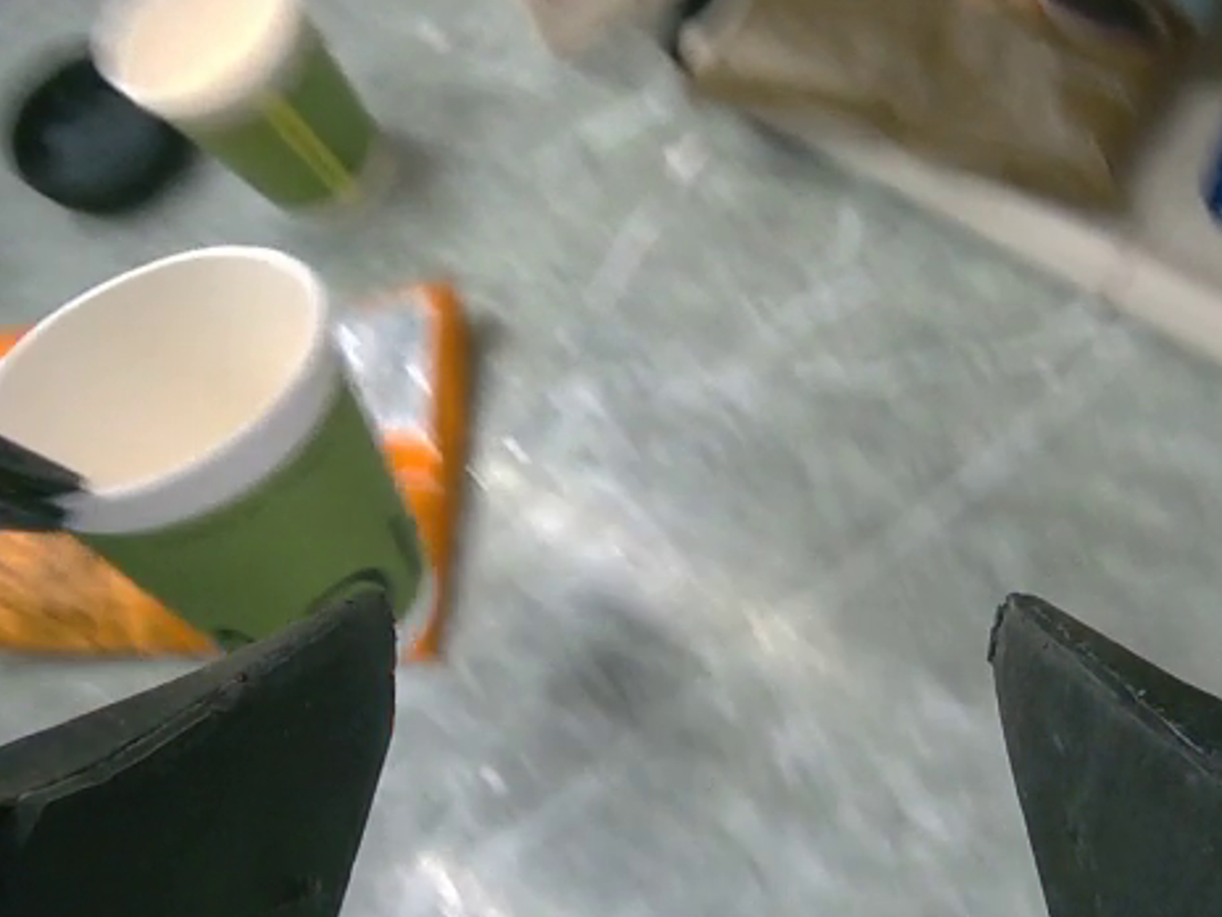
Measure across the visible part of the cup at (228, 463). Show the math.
Actual size ~ 6.9 cm
Endpoints: (69, 523), (362, 413)
Size in pixels = sqrt((362 - 69)**2 + (523 - 413)**2) = 313 px
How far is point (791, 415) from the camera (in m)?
0.440
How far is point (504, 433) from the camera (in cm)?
46.6
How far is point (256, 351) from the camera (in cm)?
27.1
